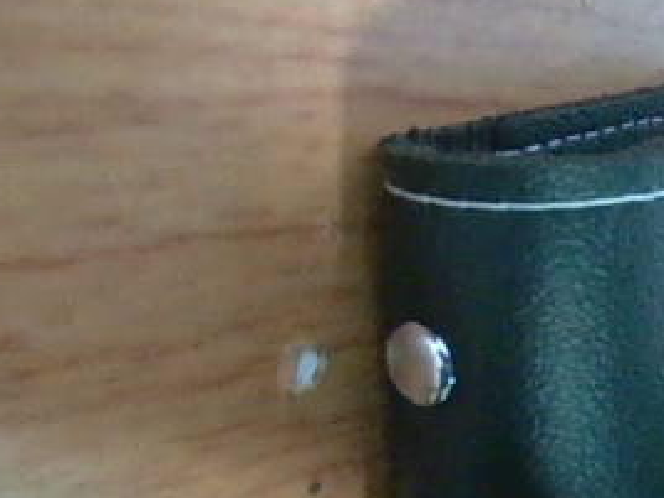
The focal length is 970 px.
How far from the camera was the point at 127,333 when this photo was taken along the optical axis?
0.067 meters

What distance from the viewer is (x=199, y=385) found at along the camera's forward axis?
0.071 m

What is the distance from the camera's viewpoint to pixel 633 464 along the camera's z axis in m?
0.078

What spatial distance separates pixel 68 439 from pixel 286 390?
0.018 m

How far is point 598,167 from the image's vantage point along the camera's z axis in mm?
67

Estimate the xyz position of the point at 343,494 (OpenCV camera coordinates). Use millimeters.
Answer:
(1, 21, 83)

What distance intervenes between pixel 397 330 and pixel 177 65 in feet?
0.079

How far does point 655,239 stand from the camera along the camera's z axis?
2.84 inches

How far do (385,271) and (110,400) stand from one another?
0.023 metres

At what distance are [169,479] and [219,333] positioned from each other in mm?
11

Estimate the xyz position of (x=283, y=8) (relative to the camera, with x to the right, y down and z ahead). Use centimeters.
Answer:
(-0.3, -1.6, 7.1)

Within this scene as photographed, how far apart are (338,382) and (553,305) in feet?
0.066

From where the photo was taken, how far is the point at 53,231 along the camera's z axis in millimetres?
62

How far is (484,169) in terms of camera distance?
0.220ft

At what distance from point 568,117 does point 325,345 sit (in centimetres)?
3.0

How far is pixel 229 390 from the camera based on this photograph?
0.239 ft

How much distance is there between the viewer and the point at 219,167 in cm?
6.9

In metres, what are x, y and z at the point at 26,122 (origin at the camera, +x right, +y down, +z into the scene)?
(-0.017, -0.007, 0.060)
